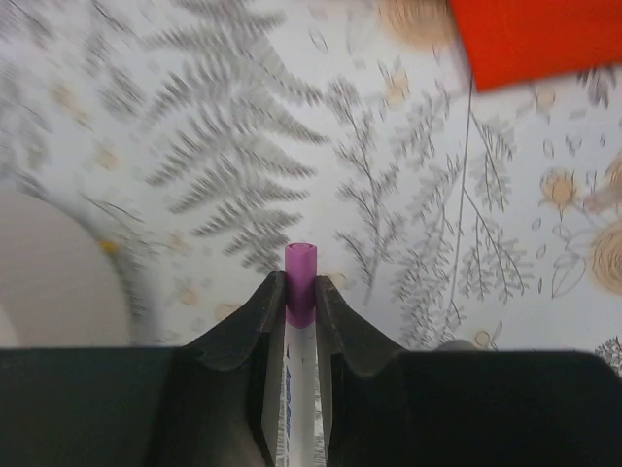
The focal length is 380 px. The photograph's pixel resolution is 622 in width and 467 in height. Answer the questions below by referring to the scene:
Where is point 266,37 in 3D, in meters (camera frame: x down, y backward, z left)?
(-0.104, -0.198, 0.019)

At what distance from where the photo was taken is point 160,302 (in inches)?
8.67

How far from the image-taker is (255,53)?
199mm

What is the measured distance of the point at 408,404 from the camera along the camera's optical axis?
3.3cm

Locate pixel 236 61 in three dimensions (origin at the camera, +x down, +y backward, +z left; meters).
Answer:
(-0.092, -0.200, 0.035)

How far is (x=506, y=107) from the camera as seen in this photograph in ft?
0.644

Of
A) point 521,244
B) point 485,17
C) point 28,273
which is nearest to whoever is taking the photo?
point 28,273

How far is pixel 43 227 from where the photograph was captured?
6.59 inches

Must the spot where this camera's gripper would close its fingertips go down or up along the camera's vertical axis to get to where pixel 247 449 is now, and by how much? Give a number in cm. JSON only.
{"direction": "down", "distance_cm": 2.0}

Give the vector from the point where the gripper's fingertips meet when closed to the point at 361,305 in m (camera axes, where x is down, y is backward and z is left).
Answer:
(0.021, -0.065, -0.034)

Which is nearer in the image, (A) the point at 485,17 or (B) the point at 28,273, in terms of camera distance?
(B) the point at 28,273

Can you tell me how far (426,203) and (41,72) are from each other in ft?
0.727

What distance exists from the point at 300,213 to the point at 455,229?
8.4cm

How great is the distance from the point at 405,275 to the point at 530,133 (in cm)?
9.9

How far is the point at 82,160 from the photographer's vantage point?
0.211 meters

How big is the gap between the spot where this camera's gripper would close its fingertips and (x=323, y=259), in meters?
0.064

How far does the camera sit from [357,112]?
201mm

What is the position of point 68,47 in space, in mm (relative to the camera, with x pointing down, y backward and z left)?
(-102, -203, 127)

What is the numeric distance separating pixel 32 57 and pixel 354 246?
0.667 ft

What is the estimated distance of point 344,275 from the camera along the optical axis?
8.37 inches

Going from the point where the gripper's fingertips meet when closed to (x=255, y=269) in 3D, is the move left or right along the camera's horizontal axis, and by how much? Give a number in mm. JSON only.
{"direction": "left", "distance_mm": 26}

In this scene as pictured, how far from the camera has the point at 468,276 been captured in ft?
0.686

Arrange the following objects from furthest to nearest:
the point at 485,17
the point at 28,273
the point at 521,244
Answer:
the point at 521,244 → the point at 485,17 → the point at 28,273

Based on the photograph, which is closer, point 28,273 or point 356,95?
point 28,273

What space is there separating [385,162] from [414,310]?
83 mm

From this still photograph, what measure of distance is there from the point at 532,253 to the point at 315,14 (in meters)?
0.172
